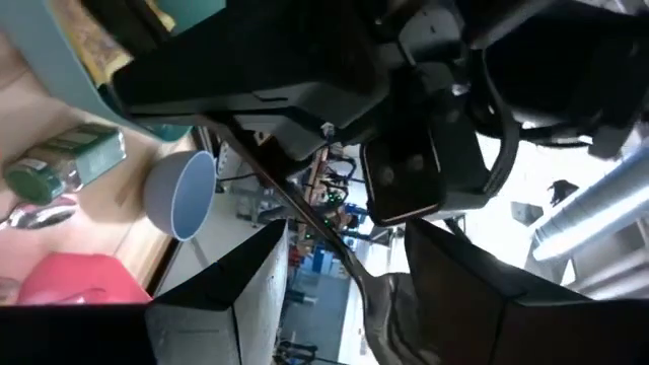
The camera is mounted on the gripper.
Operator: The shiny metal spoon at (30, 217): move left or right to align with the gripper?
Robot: Right
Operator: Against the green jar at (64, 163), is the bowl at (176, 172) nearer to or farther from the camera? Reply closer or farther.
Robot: Farther
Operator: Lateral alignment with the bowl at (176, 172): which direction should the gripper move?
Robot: Left
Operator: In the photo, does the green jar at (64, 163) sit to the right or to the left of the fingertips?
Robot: Left
